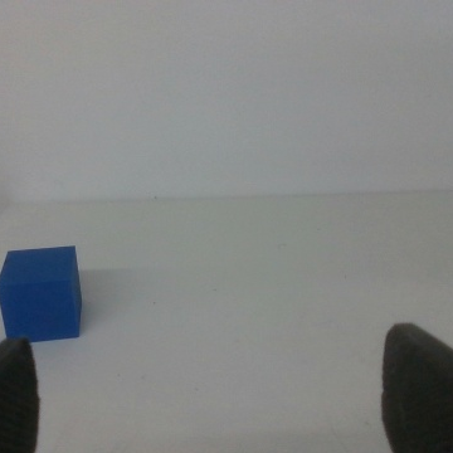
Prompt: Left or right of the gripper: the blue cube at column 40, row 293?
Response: left

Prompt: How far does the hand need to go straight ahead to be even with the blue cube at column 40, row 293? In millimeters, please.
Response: 257 mm

